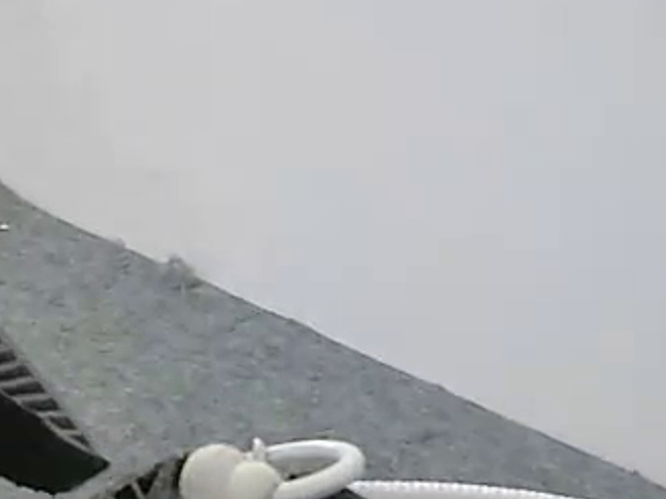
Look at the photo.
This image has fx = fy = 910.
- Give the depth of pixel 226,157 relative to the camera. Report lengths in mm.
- Around 601 mm.
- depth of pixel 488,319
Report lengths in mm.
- Depth: 537 mm.
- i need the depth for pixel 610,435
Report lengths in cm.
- 51.7 cm.
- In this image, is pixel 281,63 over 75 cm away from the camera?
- no
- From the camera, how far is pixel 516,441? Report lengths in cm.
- Somewhere near 51.6 cm.
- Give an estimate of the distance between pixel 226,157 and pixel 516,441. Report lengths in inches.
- About 10.1 in, straight-line.
